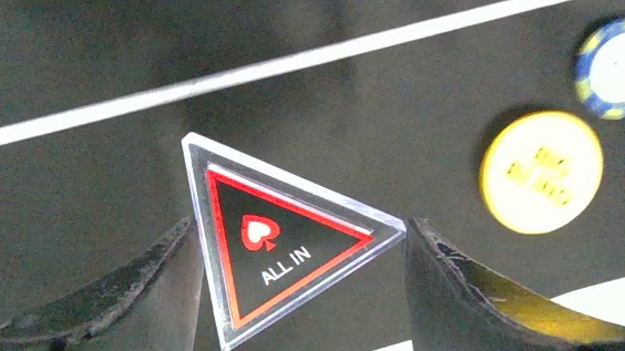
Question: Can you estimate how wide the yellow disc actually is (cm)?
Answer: 5.5 centimetres.

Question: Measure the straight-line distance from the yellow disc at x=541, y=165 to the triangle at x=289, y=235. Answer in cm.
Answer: 11.8 centimetres.

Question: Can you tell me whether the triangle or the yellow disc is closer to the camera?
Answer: The triangle.

